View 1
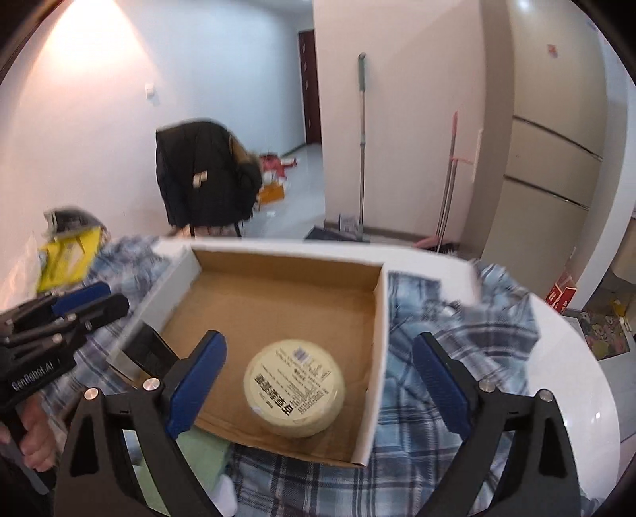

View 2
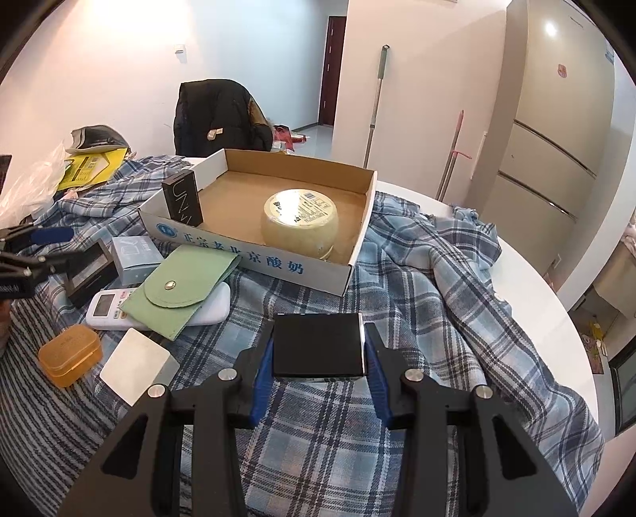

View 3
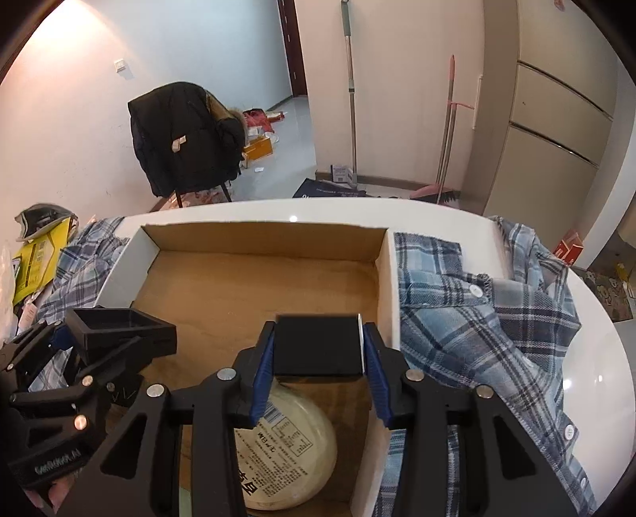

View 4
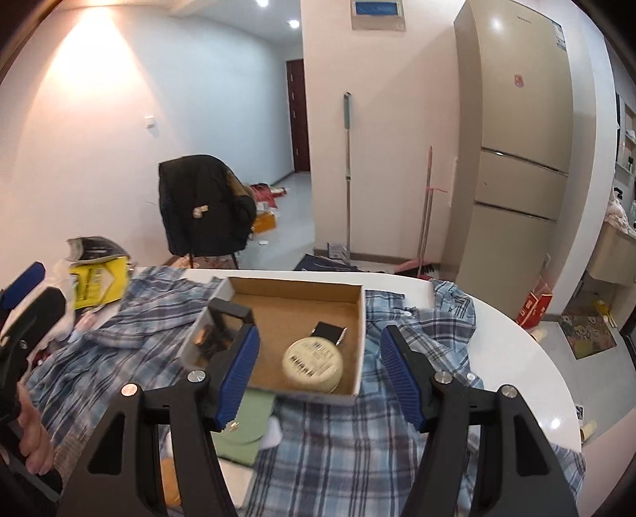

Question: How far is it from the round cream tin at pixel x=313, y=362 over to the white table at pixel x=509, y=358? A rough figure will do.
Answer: Approximately 31 cm.

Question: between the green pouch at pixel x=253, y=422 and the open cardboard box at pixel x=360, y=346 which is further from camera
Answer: Farther: the open cardboard box

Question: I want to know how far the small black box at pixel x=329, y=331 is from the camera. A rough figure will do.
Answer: Close to 33 cm.

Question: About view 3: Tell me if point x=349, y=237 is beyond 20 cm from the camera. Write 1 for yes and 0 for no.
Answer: 0

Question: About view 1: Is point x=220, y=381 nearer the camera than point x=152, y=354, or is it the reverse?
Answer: Point x=152, y=354 is closest.

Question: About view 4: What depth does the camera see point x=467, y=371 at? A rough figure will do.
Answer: About 26 cm from the camera.

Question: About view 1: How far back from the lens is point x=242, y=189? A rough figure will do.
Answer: It's 129 cm away.

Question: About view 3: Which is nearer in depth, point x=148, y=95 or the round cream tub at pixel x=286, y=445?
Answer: The round cream tub at pixel x=286, y=445 is nearer.

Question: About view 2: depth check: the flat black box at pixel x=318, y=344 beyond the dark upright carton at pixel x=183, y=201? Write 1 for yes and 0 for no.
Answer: 0

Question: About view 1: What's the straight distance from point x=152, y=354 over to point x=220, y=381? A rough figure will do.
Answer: About 7 cm.

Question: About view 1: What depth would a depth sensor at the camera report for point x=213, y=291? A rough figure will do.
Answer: Around 28 cm.

